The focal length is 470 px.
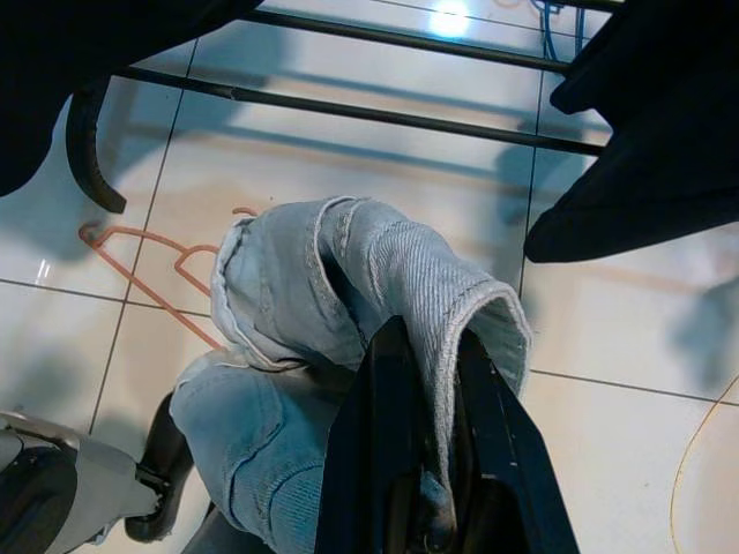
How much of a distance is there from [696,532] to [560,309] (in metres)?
0.386

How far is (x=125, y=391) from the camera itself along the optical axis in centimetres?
66.3

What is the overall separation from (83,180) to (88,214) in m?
0.125

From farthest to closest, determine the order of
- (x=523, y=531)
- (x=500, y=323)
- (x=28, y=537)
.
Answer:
(x=28, y=537), (x=500, y=323), (x=523, y=531)

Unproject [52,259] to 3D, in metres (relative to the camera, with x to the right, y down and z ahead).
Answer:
(-0.486, -0.022, 0.693)

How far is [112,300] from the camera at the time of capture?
2.248 feet

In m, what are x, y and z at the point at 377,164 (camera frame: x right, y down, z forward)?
(0.009, -0.177, 0.748)

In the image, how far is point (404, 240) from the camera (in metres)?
0.102

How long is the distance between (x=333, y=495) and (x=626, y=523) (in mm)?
823

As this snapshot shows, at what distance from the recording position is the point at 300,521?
0.329 feet

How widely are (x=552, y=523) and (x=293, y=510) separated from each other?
6.3 cm

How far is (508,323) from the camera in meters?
0.088

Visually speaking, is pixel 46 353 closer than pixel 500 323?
No

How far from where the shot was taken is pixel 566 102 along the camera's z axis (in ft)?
1.803

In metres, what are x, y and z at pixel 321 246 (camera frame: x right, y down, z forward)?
(-0.014, -0.007, 0.129)

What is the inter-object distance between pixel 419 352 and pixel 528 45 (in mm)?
864

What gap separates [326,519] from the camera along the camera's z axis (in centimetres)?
6.1

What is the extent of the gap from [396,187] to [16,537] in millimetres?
607

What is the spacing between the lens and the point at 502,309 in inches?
3.41

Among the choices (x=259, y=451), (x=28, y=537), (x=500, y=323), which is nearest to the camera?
(x=500, y=323)

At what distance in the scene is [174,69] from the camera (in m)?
0.758

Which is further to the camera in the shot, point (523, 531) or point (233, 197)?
point (233, 197)

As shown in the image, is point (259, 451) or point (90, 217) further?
point (90, 217)
